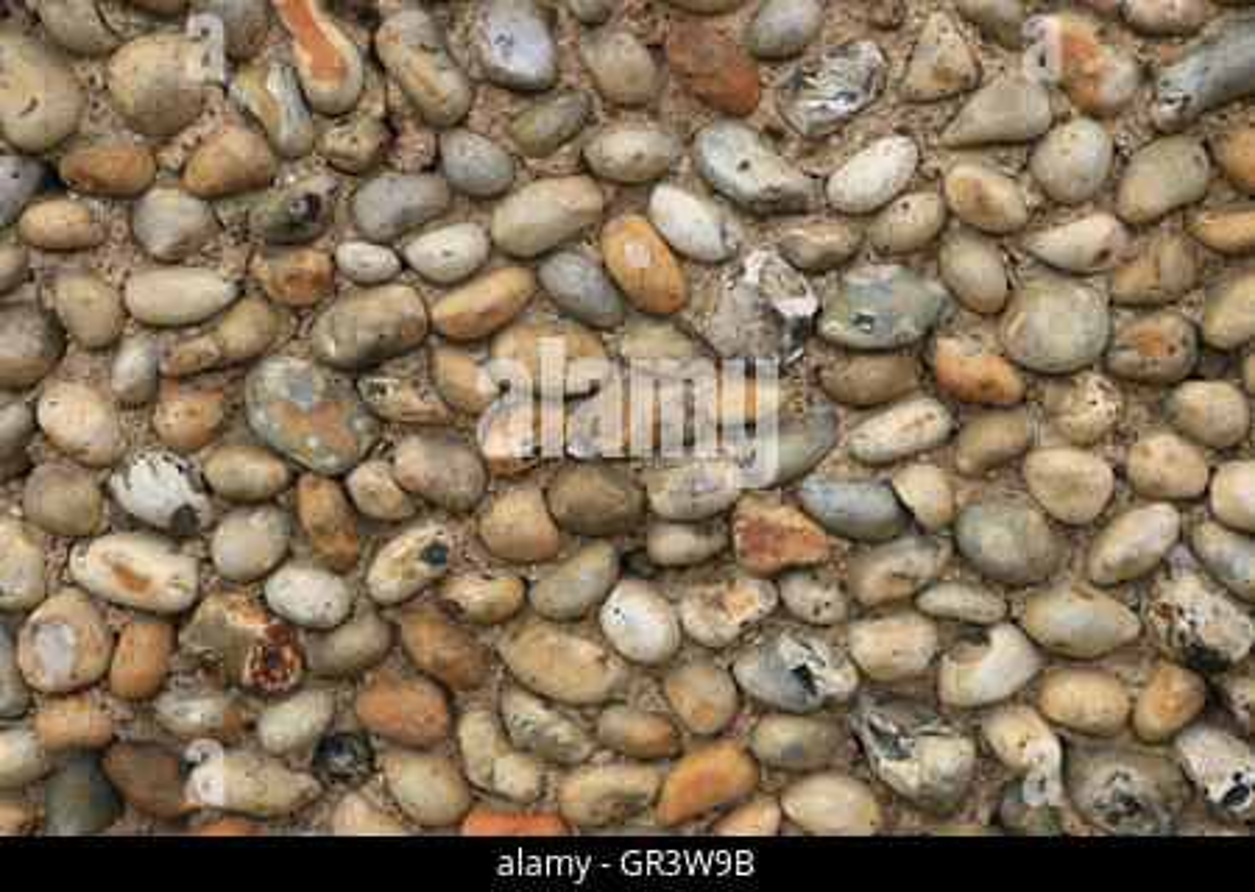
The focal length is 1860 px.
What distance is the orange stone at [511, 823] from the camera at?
1124 millimetres
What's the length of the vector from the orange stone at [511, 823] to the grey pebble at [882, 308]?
384 millimetres
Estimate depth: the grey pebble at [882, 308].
1116 millimetres
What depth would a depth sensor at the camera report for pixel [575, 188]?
1126 millimetres
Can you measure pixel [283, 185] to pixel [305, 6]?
108 millimetres
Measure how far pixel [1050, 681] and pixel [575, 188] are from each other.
413 millimetres
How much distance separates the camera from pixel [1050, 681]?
1118 millimetres
